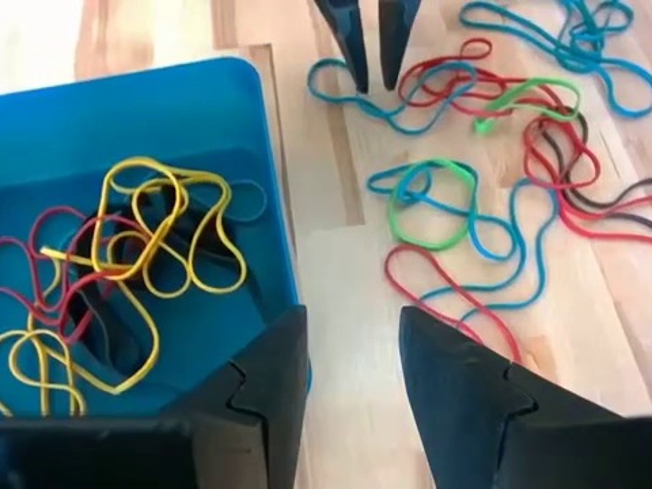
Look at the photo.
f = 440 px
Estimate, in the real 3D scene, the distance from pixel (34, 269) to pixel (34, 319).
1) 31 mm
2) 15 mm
1)
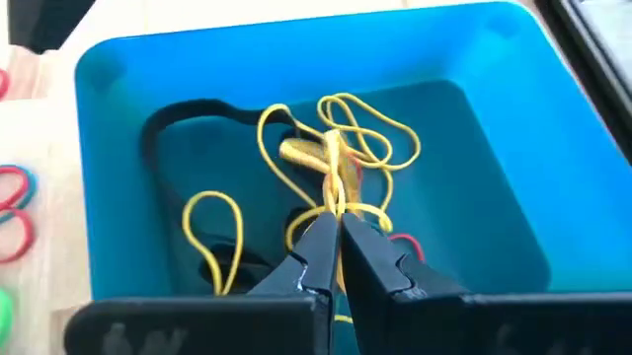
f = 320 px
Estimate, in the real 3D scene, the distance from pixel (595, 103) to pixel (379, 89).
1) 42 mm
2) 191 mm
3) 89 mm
2)
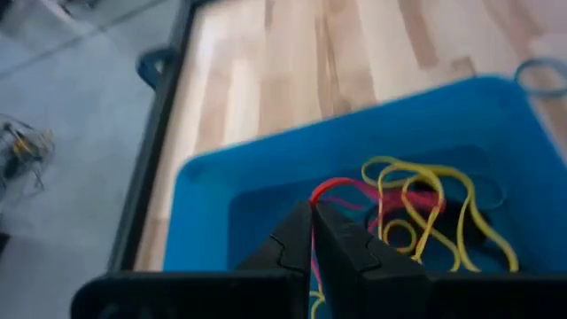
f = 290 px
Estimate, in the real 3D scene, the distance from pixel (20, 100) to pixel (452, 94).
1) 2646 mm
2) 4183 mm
2)
